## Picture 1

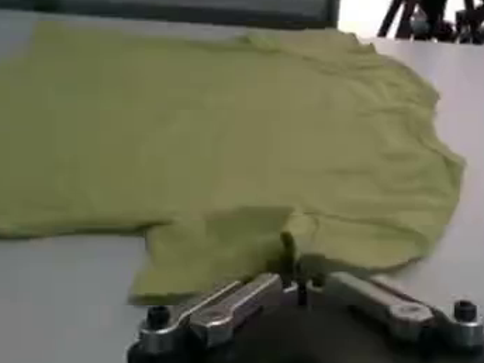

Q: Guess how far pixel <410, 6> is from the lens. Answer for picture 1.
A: ~110.6 centimetres.
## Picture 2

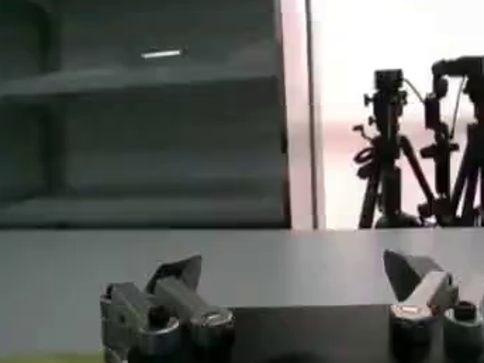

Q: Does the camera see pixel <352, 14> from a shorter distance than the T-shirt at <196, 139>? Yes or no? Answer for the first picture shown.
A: No.
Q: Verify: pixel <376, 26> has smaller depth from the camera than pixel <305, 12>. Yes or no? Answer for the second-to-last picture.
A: No.
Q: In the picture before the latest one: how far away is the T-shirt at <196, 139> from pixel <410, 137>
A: ~20.0 centimetres.
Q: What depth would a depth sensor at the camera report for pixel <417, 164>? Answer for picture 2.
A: ~122.9 centimetres.
